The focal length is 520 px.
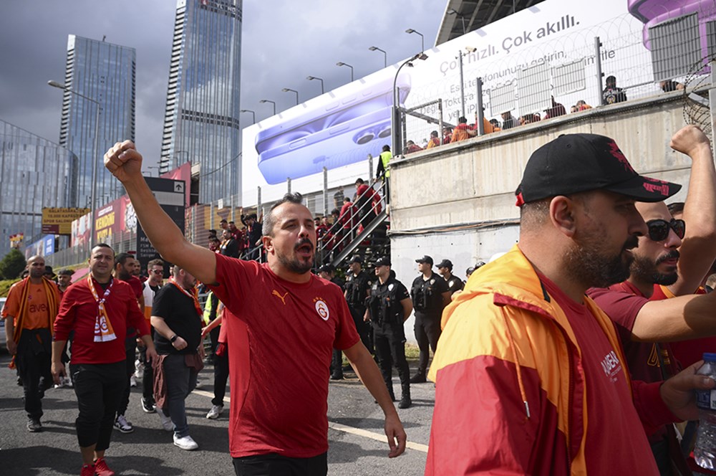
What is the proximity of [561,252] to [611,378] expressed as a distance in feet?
1.19

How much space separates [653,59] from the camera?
372 inches

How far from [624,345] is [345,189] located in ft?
56.6

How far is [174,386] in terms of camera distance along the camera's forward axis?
5.82 m

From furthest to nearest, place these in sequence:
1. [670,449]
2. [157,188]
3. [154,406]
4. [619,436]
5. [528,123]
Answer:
[157,188] > [528,123] > [154,406] > [670,449] > [619,436]

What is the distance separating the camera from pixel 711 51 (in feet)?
28.5

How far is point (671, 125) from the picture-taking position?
901 centimetres

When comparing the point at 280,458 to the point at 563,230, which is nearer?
the point at 563,230

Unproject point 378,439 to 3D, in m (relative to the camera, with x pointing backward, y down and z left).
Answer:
(-5.77, 2.24, -0.23)

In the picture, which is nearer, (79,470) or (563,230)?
(563,230)

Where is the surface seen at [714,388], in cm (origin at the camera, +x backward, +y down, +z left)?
(-165, 48, -113)

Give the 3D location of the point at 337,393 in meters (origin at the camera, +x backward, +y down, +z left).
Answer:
(-8.05, 2.41, 0.32)

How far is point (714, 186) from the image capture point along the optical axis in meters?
2.46

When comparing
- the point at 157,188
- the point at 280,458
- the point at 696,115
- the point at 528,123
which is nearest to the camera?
the point at 280,458

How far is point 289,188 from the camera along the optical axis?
21.2 m

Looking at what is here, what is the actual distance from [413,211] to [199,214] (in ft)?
52.9

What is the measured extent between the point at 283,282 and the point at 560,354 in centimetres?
205

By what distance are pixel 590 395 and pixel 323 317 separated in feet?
6.68

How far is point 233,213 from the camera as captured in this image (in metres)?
23.3

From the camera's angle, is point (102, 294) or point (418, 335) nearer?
point (102, 294)

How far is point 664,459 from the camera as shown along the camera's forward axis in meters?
2.13

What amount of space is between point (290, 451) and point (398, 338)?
5.16 metres

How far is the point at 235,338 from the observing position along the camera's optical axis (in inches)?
115
